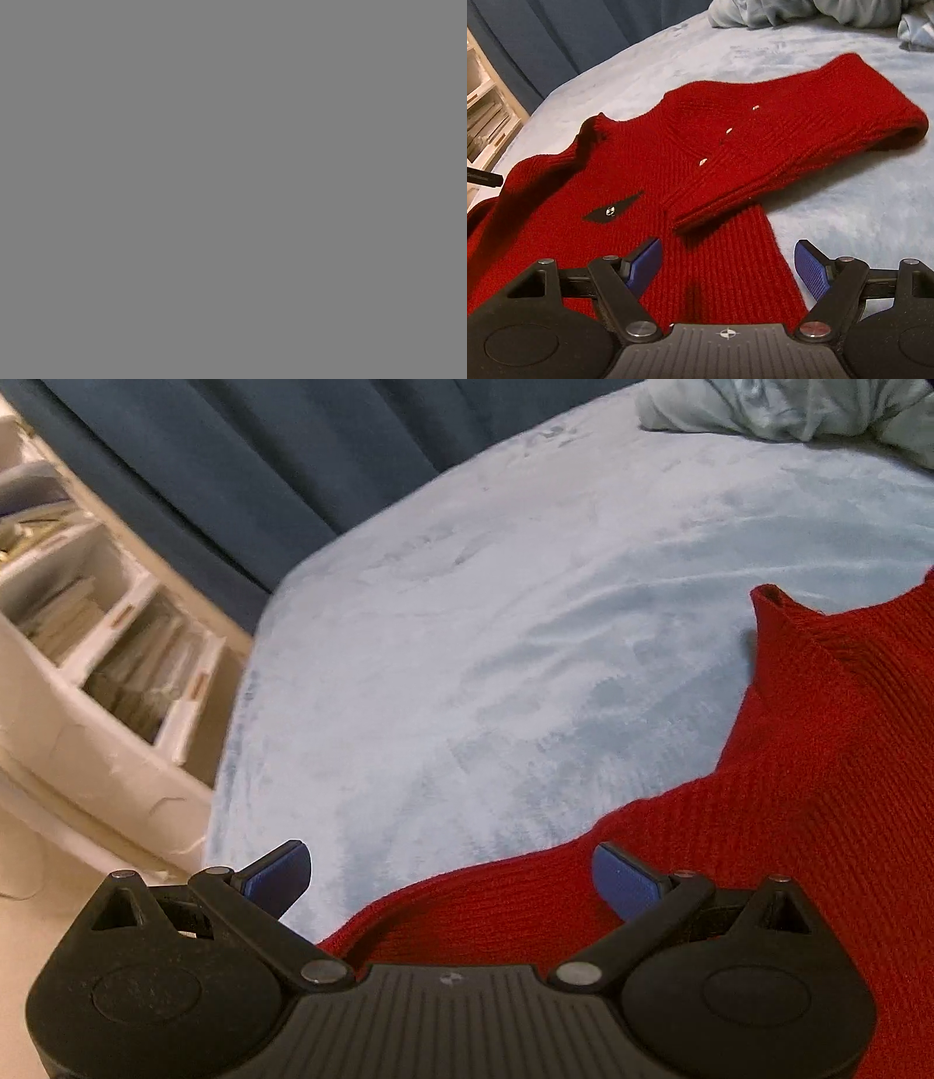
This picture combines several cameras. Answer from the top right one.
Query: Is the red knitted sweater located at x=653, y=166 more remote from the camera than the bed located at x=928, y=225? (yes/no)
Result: Yes
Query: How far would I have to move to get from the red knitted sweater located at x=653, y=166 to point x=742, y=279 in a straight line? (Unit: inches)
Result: Roughly 7.2 inches
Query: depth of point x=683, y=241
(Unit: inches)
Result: Roughly 9.4 inches
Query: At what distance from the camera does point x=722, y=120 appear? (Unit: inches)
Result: Roughly 12.5 inches
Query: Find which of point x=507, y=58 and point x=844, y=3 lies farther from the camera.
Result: Point x=507, y=58
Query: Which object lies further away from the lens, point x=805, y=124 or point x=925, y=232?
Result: Point x=805, y=124
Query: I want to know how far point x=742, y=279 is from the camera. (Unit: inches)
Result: Roughly 7.4 inches
